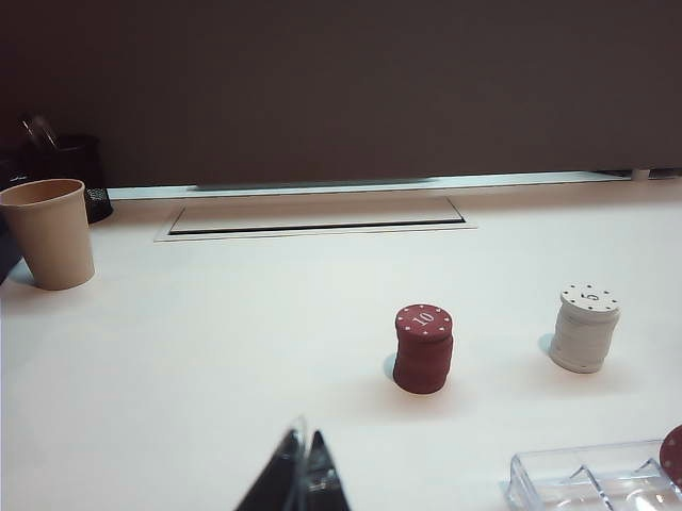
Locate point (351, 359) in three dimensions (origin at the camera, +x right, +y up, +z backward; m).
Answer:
(0.001, -0.080, -0.379)

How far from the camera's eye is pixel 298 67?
63.2cm

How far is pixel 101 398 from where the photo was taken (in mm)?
343

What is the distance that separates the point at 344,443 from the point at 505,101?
21.44 inches

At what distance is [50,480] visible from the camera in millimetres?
282

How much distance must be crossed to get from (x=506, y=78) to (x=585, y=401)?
47.6cm

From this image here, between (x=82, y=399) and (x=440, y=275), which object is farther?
(x=440, y=275)

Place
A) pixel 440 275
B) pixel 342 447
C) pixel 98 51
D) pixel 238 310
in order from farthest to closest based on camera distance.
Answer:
pixel 98 51 → pixel 440 275 → pixel 238 310 → pixel 342 447

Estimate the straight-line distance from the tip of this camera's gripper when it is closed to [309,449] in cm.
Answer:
22.3

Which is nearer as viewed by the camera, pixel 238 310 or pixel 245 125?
pixel 238 310

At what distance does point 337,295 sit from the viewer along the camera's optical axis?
18.28 inches

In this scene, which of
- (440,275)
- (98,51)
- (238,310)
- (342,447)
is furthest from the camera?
(98,51)

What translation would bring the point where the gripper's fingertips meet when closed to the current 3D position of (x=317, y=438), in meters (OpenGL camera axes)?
(-0.012, -0.078, -0.214)

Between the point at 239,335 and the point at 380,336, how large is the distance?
12.0 centimetres

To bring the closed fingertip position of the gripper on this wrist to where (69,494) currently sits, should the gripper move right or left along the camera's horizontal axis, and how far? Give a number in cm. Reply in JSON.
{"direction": "left", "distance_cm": 14.9}

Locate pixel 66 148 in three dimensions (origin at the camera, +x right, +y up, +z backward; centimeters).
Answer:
(-34.9, 13.4, -59.9)

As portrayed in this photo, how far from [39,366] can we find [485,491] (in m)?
0.334

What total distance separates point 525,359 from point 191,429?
0.249 meters

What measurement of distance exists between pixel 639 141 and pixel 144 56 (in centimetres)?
70.0

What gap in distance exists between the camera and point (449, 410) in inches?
12.93

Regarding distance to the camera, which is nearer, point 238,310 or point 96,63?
point 238,310

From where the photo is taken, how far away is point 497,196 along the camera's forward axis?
2.312 feet

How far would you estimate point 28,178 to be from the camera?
59.2cm

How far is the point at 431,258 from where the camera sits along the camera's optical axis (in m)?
0.532

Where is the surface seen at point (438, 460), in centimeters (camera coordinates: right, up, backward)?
(5.3, -12.3, -29.2)

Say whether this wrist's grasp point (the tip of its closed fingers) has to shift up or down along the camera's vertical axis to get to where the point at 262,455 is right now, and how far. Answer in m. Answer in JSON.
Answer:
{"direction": "down", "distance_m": 0.084}

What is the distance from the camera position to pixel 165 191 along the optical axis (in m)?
0.733
